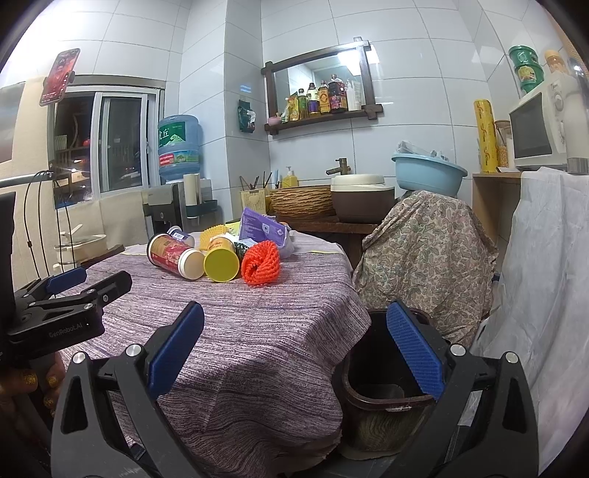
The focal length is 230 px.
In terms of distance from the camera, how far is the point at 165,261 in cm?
44.1

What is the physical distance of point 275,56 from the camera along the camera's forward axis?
1.270m

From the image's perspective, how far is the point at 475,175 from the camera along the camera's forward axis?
856 millimetres

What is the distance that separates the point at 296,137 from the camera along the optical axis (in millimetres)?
1381

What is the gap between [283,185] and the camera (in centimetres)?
142.5

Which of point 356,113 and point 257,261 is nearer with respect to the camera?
point 257,261

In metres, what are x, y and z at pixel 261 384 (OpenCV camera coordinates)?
(-0.042, 0.181, 0.236)

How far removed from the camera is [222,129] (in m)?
1.150

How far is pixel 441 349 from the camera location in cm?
6.8

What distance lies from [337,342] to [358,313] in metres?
0.076

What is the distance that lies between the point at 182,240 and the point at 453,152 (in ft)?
4.312

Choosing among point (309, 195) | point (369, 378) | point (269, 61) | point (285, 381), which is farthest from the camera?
point (269, 61)

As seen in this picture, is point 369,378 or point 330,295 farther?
point 369,378

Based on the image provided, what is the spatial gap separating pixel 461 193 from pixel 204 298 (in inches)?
50.49

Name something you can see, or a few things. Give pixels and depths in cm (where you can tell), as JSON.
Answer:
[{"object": "canister", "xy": [173, 254], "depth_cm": 43.1}, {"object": "dark brown bin", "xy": [383, 401], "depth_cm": 28.3}, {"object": "white sheet", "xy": [545, 294]}]

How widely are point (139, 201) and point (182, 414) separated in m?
1.381

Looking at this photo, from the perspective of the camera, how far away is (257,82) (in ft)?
4.302

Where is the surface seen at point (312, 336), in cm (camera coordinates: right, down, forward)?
(2.3, 13.2, 28.2)
